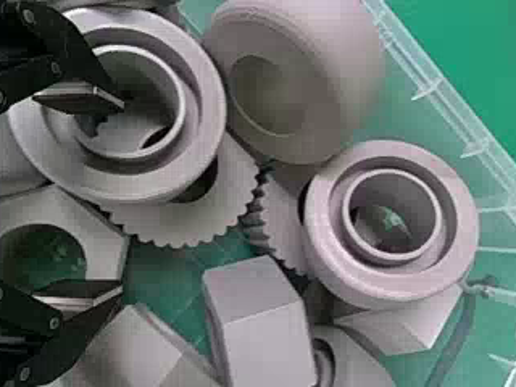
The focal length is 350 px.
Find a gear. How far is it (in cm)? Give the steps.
Position in the image: (183, 221)
Opposite edges: (137, 235), (256, 167)
Apparent size = √((256 − 137)² + (235 − 167)²) = 137 px
True size ≈ 8.9 cm
Depth = focal length × true size / apparent size = 350 × 8.9 / 137 = 22.7 cm
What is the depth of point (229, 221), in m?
0.23
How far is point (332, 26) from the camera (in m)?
0.16
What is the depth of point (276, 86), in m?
0.21
